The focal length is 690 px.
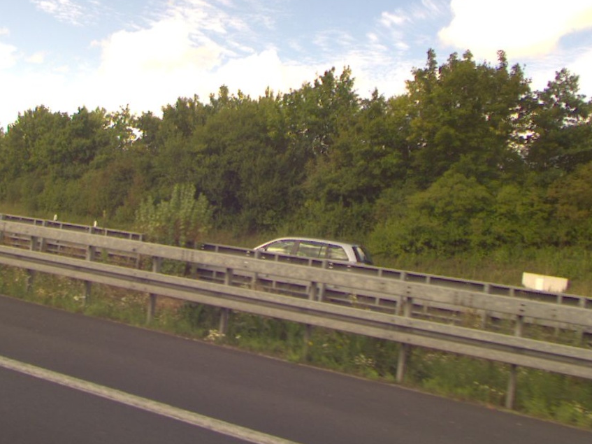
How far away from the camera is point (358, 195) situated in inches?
1683

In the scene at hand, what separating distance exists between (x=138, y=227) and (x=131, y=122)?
50.0m

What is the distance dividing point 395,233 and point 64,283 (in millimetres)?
27607

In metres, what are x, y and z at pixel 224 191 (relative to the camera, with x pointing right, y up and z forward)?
(-4.82, 1.93, 45.55)

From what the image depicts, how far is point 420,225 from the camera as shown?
3776cm

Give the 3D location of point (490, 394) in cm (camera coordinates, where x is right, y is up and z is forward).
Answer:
(230, -201, 873)

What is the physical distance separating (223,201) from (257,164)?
430cm

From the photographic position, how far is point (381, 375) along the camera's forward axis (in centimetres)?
936

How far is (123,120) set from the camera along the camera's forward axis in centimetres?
6182

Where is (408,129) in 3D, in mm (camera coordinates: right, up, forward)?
(6381, 5168, 41543)

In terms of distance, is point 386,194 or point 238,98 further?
point 238,98

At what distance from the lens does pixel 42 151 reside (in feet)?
213

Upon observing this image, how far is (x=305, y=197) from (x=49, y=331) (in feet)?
120

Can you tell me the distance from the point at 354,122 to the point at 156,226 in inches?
1256

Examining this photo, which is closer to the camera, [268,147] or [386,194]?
[386,194]

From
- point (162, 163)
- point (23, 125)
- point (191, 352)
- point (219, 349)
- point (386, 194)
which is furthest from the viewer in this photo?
point (23, 125)

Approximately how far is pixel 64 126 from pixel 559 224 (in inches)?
1797

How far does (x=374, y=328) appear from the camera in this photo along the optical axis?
29.3ft

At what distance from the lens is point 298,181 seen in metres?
46.0

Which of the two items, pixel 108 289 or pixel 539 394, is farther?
pixel 108 289

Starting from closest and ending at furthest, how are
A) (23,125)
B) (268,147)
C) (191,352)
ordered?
(191,352)
(268,147)
(23,125)

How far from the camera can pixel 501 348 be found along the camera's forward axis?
8419mm

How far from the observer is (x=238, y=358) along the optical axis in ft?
27.4
